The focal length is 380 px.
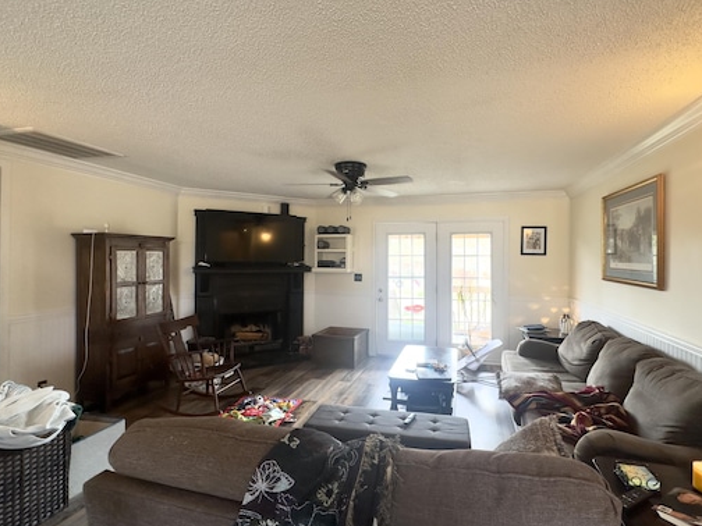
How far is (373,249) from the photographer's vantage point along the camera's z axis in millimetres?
5560

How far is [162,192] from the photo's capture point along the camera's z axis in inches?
185

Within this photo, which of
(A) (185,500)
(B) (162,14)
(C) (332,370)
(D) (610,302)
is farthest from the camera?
(C) (332,370)

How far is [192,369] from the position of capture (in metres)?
3.88

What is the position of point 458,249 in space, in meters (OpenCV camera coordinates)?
(1.53, -0.19, 5.16)

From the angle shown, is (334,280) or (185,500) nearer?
(185,500)

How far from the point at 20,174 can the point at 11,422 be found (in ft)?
7.32

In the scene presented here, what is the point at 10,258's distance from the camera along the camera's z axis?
3.30m

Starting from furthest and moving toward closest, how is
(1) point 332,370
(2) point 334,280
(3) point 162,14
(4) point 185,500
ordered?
(2) point 334,280
(1) point 332,370
(3) point 162,14
(4) point 185,500

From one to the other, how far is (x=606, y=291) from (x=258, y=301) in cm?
411

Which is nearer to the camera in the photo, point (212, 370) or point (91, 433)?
point (91, 433)

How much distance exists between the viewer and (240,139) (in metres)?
2.88

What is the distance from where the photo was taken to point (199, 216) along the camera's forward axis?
4.93m

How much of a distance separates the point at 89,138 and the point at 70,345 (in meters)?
2.05

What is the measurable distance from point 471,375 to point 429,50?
3894mm

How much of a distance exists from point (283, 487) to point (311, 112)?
1970 mm

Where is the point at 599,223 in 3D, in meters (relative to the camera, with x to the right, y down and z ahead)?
(2.53, -0.40, 3.66)

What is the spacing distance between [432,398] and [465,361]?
1.13 metres

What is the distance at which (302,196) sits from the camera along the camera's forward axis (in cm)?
543

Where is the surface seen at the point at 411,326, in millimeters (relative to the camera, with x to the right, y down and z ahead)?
(900, 915, 5427)

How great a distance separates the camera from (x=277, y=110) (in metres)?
2.28

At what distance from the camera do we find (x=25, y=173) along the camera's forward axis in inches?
133

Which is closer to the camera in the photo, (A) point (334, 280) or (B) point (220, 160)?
(B) point (220, 160)
